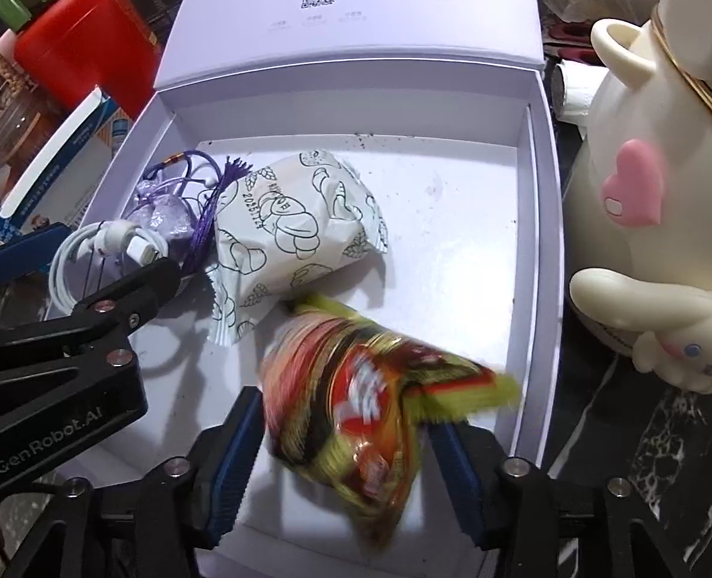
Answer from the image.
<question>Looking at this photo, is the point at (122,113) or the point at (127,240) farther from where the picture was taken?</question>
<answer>The point at (122,113) is further.</answer>
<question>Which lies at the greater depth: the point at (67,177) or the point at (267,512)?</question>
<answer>The point at (67,177) lies farther out.</answer>
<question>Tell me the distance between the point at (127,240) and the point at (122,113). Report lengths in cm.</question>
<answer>Roughly 13.4 cm.</answer>
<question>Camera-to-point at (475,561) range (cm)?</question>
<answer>Around 9.8 cm.</answer>
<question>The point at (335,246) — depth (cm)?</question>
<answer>About 13.7 cm from the camera.</answer>
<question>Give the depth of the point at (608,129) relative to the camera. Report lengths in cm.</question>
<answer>The depth is 7.4 cm.</answer>
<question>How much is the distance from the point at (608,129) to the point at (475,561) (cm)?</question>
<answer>I'd say 14.2 cm.</answer>
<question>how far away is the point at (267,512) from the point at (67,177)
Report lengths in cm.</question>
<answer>I'd say 24.7 cm.</answer>
